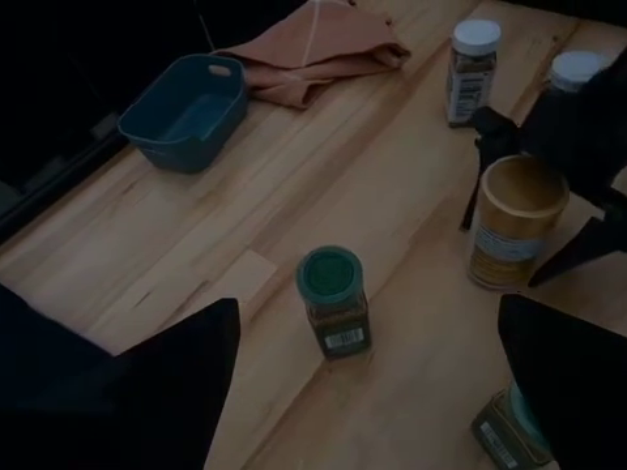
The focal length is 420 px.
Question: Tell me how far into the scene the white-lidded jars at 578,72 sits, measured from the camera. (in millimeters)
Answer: 350 millimeters

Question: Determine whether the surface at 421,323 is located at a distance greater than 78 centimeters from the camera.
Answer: no

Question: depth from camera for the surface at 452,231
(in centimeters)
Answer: 41 centimeters

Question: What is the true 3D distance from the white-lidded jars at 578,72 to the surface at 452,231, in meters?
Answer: 0.17 meters

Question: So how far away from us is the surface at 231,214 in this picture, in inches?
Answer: 18 inches

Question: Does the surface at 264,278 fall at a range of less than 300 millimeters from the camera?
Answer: no

